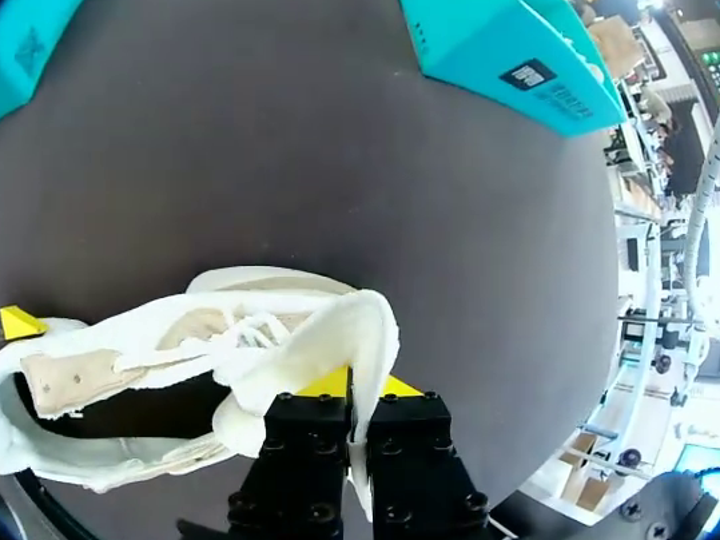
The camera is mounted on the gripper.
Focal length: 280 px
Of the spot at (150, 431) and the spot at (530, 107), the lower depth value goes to the spot at (150, 431).
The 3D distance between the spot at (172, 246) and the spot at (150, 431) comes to 146 mm.
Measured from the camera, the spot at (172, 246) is 157 mm away.
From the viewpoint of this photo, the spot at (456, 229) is 251 mm away.
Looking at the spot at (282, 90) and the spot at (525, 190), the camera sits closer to the spot at (282, 90).
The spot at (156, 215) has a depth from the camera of 151 mm.
